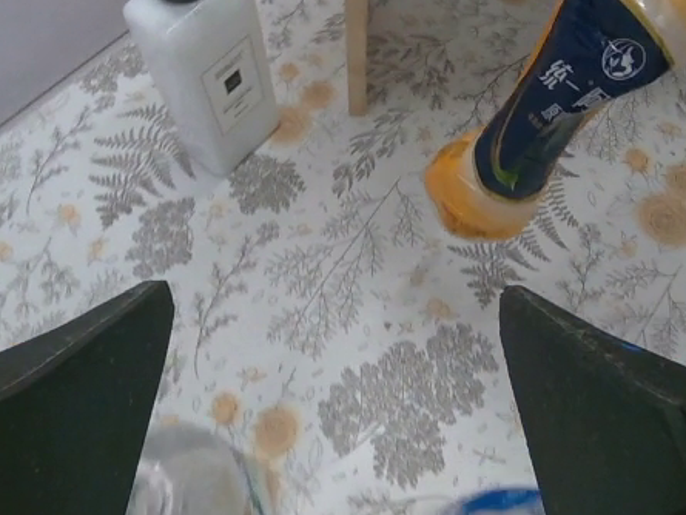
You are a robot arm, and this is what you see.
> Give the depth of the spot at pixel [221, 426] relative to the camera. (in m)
0.416 m.
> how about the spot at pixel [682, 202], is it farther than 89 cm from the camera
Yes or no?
No.
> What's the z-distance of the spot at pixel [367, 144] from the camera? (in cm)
50.2 cm.
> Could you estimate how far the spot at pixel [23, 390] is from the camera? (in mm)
89 mm.
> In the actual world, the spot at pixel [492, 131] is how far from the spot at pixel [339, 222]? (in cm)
20.1 cm.
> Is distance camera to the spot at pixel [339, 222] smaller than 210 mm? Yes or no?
No.
